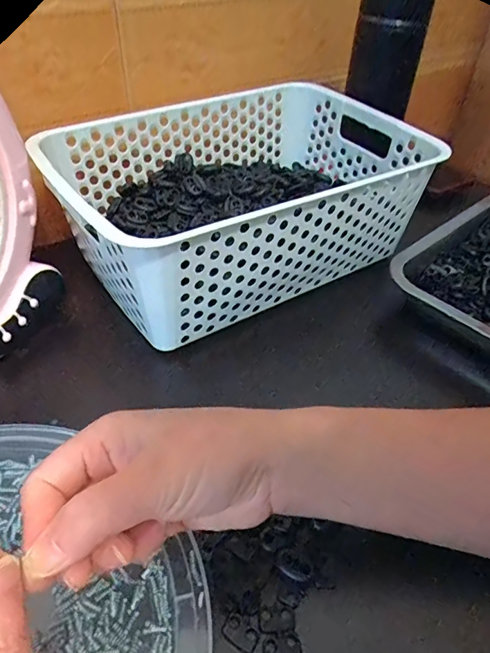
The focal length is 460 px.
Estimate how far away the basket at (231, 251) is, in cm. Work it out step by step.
Edges: (106, 289), (445, 142)
True span ≈ 34.4 cm
Span in the image = √((445 - 106)² + (289 - 142)²) = 369 px
Distance = focal length · true span / span in the image = 460 · 34.4 / 369 = 42.9 cm
